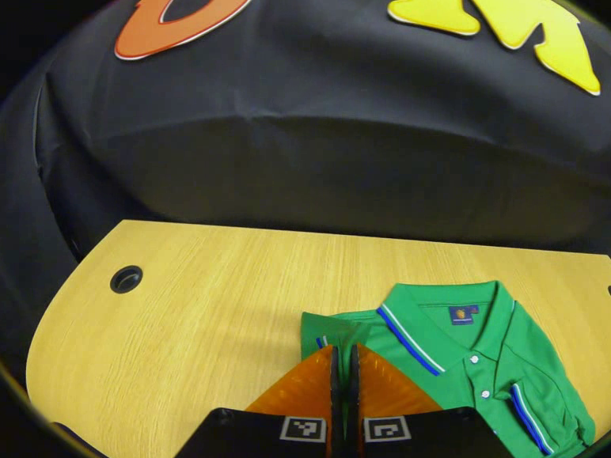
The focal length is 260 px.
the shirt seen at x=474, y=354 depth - 0.167 m
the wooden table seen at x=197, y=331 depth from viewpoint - 0.205 m
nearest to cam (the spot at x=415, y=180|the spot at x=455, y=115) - The spot at x=455, y=115
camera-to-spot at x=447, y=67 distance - 0.184 m
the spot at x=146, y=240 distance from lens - 0.338 m
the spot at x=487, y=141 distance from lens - 0.215 m
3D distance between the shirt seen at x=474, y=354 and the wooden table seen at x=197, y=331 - 0.261 m
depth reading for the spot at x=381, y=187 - 0.290 m
